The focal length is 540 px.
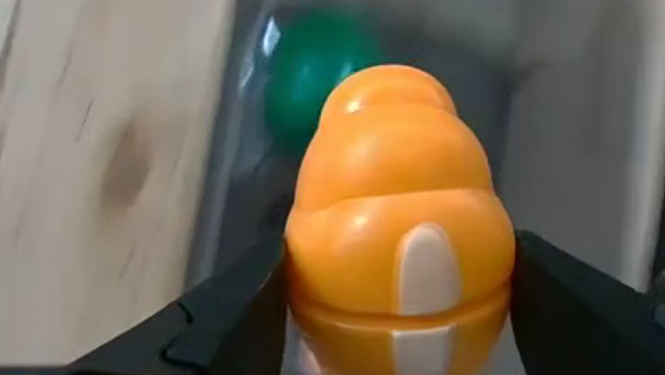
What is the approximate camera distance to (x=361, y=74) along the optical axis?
11.0cm

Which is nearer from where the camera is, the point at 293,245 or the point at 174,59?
the point at 293,245

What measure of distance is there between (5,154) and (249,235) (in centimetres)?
10.2

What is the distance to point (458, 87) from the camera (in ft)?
0.842

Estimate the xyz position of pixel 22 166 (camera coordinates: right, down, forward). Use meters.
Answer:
(-0.125, -0.009, 0.223)

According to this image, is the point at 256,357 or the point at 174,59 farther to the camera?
the point at 174,59

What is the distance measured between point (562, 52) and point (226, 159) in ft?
0.575

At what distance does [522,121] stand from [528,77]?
0.023 m

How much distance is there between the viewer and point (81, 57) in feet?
0.750

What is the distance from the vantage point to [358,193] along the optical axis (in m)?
0.092

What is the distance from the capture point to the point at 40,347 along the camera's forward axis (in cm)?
22.1

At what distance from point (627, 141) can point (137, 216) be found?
0.791 feet

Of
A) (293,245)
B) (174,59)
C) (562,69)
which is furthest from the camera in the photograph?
(562,69)

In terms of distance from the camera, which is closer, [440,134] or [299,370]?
[440,134]

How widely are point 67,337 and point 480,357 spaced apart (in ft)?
0.607

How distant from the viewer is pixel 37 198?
0.223m

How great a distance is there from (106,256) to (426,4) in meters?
0.183

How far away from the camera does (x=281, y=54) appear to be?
0.203 m

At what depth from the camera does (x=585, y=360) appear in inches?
2.96

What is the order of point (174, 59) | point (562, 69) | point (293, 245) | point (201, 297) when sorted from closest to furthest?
point (201, 297)
point (293, 245)
point (174, 59)
point (562, 69)

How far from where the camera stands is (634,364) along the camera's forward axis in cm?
6.5

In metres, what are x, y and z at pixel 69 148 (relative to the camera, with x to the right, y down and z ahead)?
(-0.108, -0.016, 0.226)

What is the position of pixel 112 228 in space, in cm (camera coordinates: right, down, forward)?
(-9.0, 1.7, 22.8)
